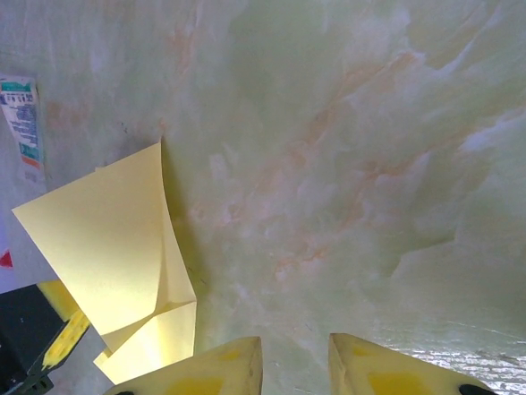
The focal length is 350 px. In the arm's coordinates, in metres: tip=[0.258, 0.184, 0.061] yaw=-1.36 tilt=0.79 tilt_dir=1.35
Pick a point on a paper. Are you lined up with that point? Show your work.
Paper: pixel (102, 228)
Going straight down, the gripper lands at: (384, 299)
Offset right in the image ≈ -0.157 m
Offset up in the image ≈ 0.017 m
Image right, in the arm's axes = (cos(yaw), sin(yaw)) = (cos(-1.36), sin(-1.36)) = (0.209, -0.978)
Image up, in the arm's axes = (-sin(yaw), cos(yaw)) = (0.978, 0.209)
Move = offset right × image right + offset up × image up = -0.157 × (0.209, -0.978) + 0.017 × (0.978, 0.209) = (-0.016, 0.157) m
New position = tip + move = (0.258, 0.184) + (-0.016, 0.157) = (0.242, 0.341) m
Distance to move = √((-0.016)² + 0.157²) = 0.158 m
Lined up (within 0.02 m)? 0.158 ≥ 0.02, so no
